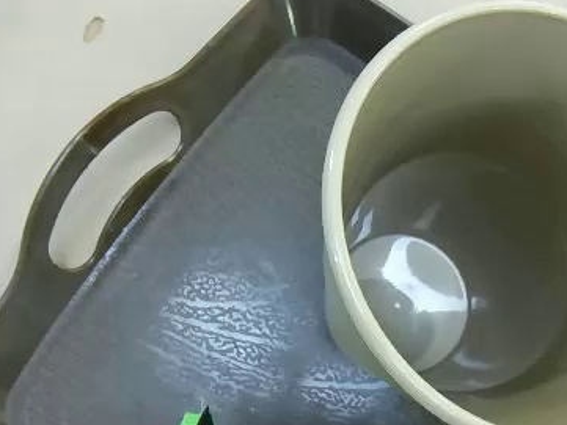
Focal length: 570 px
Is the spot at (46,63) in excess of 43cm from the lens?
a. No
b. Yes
a
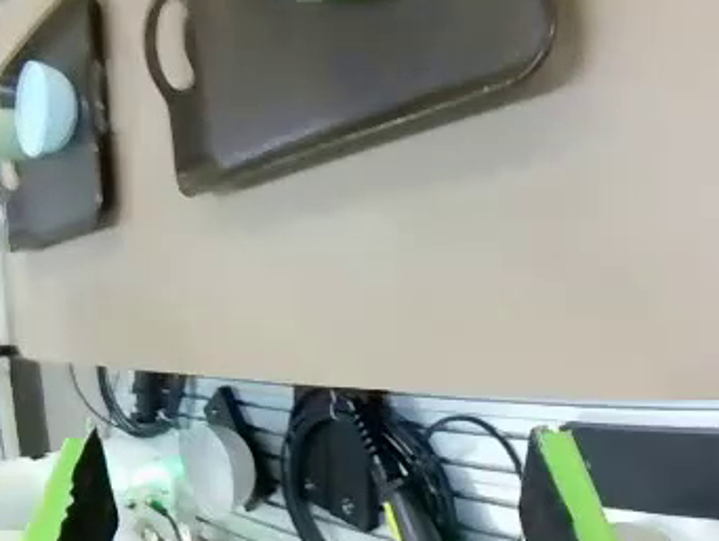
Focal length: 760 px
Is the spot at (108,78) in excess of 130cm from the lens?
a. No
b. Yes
a
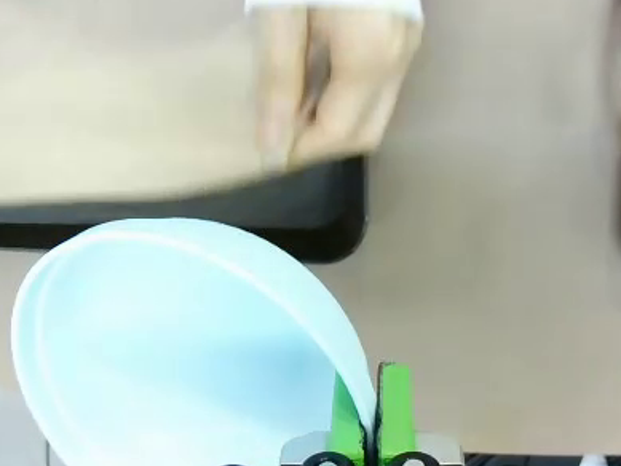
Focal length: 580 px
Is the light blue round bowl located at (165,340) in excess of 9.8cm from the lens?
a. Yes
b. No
a
